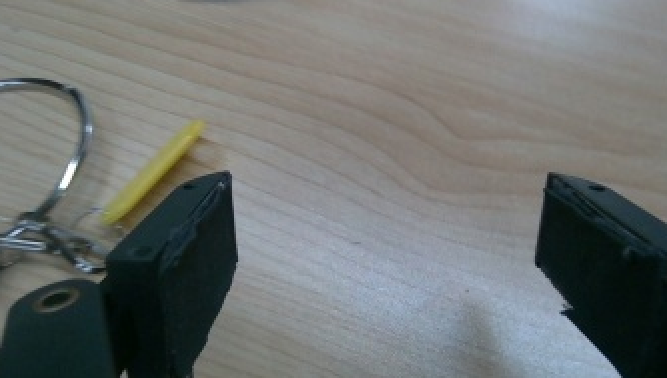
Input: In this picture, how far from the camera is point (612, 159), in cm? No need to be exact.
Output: 15 cm
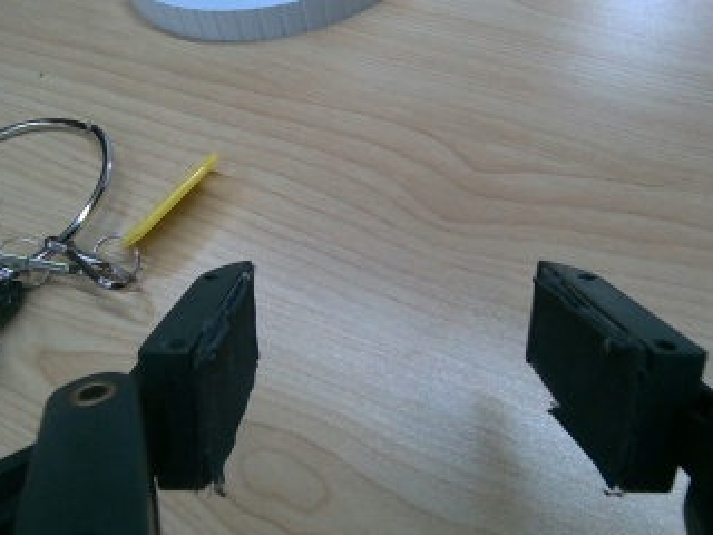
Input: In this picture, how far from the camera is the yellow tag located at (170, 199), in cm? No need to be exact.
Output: 16 cm
